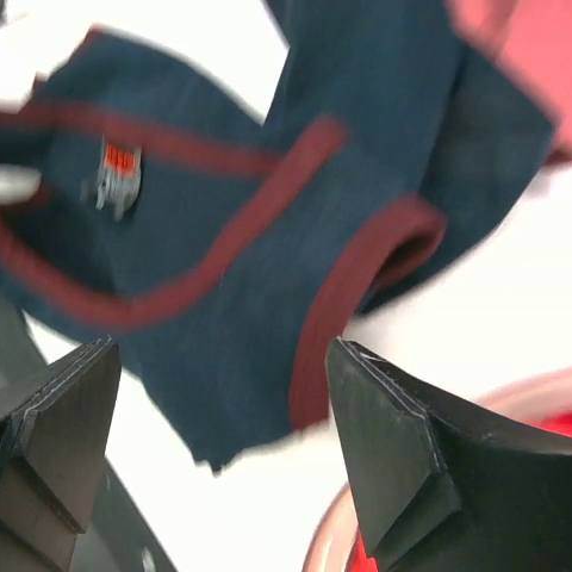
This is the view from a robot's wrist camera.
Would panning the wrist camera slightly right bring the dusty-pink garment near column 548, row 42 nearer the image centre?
yes

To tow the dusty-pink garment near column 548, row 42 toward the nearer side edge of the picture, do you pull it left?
no

